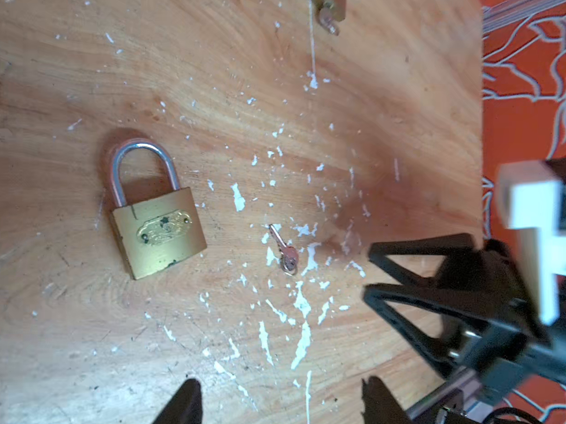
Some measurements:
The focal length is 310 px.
Does the TCP fall short of the shut brass padlock located at (159, 233) after 7 centimetres along its heading? Yes.
Is the closest approach of the TCP's axis to the shut brass padlock located at (159, 233) within 4 centimetres? No.
